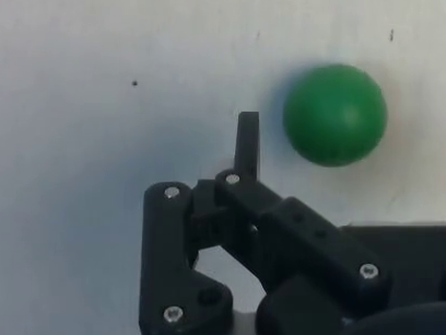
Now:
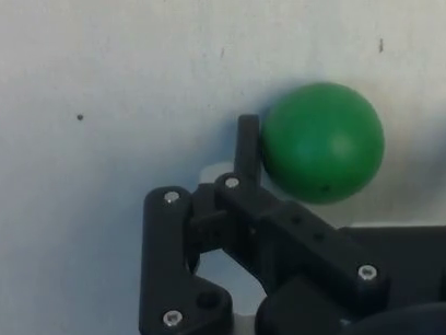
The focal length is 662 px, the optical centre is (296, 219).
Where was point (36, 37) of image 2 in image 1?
[101, 16]
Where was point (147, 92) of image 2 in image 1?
[190, 67]
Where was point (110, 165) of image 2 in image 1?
[155, 129]
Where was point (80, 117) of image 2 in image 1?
[134, 83]
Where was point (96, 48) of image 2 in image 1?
[151, 27]
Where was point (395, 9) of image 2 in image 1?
[405, 4]
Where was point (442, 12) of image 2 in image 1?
[445, 9]
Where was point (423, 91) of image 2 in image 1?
[426, 76]
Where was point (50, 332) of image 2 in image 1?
[92, 272]
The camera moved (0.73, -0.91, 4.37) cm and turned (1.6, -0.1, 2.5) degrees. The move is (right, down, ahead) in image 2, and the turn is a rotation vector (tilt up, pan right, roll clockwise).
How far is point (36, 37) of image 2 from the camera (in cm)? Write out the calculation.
Match in image 1: (101, 16)
Lens distortion: small
Without the rotation = (101, 16) rotated by (-1.6, 0.1, -2.5) degrees = (96, 45)
Shift in x = 96 - 36 = 60 px
Pixels from centre = 96 - 296 = -200 px
Depth = (focal length · move right - pixels from centre · move ahead) / shift = (662 · 0.73 - (-200) · 4.37) / 60 = (483.26 - (-874)) / 60 = 1357.26 / 60 = 22.6 cm
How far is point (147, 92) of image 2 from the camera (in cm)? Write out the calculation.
Match in image 1: (190, 67)
Lens distortion: small
Without the rotation = (190, 67) rotated by (-1.6, 0.1, -2.5) degrees = (186, 91)
Shift in x = 186 - 147 = 39 px
Pixels from centre = 186 - 296 = -110 px
Depth = (focal length · move right - pixels from centre · move ahead) / shift = (662 · 0.73 - (-110) · 4.37) / 39 = (483.26 - (-480.7)) / 39 = 963.96 / 39 = 24.7 cm
